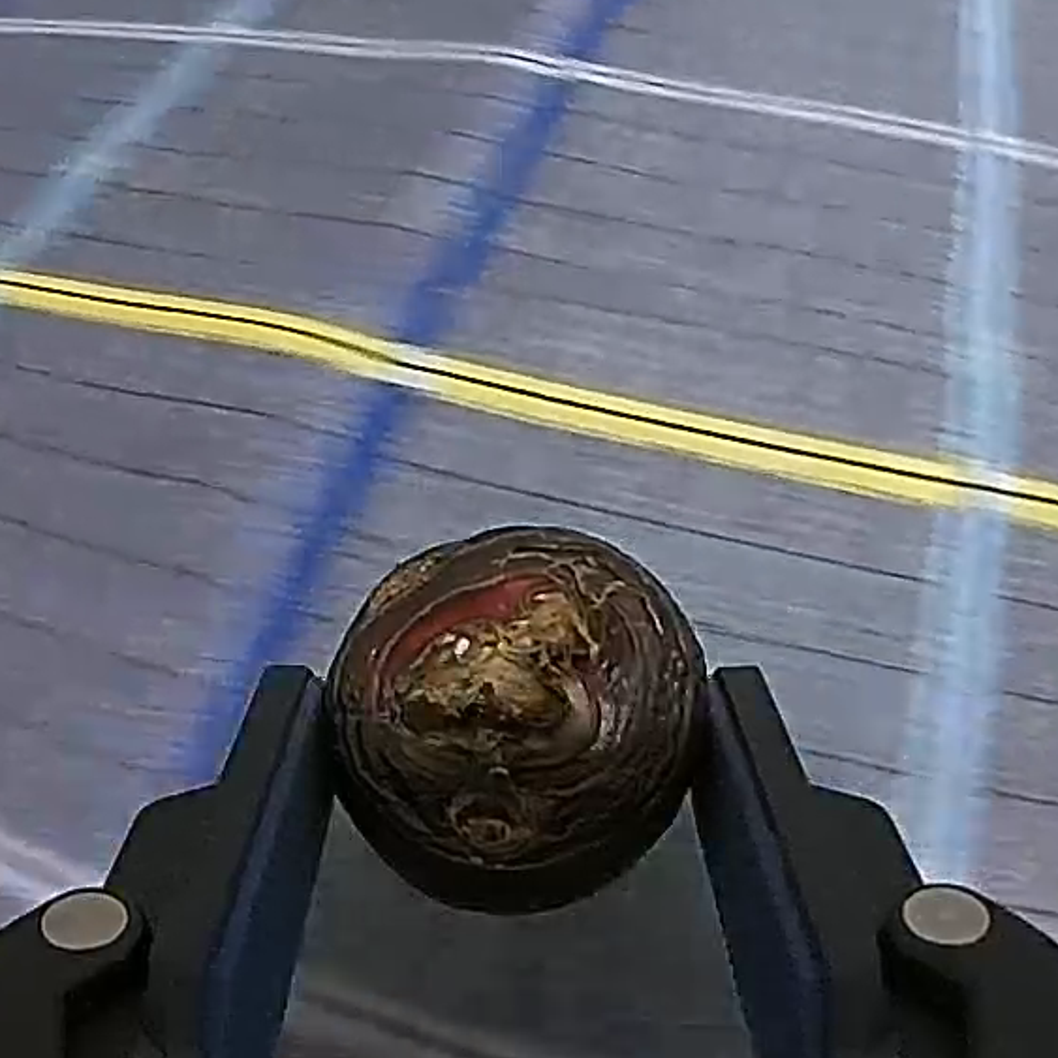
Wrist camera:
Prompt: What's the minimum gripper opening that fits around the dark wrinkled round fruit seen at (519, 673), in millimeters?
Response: 35 mm

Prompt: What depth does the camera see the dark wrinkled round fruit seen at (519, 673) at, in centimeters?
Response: 10.4 cm

